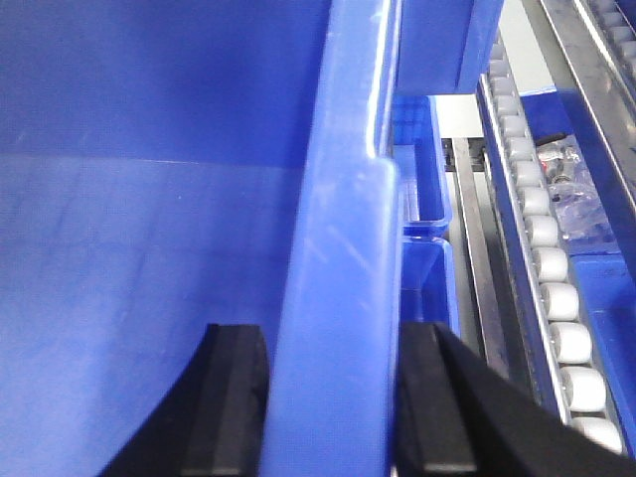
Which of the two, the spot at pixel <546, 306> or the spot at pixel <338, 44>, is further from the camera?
The spot at pixel <546, 306>.
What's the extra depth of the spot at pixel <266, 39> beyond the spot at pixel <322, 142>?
10.5 cm.
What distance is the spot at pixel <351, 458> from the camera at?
8.3 cm.
